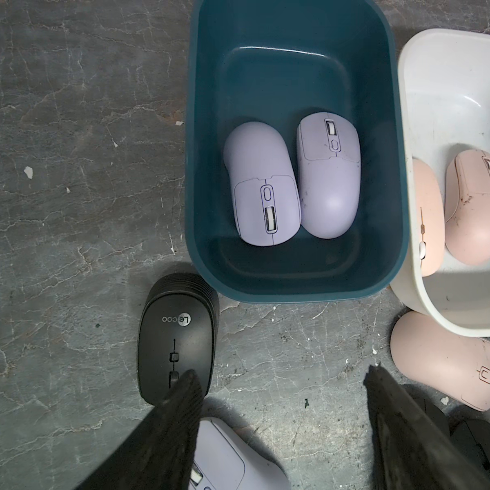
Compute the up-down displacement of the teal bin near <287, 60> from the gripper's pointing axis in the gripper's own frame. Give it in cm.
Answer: I'd say 11.0 centimetres up.
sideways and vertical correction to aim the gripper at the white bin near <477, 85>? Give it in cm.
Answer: 20.5 centimetres right and 8.8 centimetres up in the end effector's frame.
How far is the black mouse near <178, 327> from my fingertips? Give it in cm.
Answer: Estimated at 14.1 centimetres.
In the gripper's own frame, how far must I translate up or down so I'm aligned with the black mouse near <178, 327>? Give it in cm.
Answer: In gripper coordinates, the vertical correction needed to align with the black mouse near <178, 327> is 6.6 centimetres down.
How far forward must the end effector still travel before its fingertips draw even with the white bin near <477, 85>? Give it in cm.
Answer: About 26.4 centimetres along the axis.
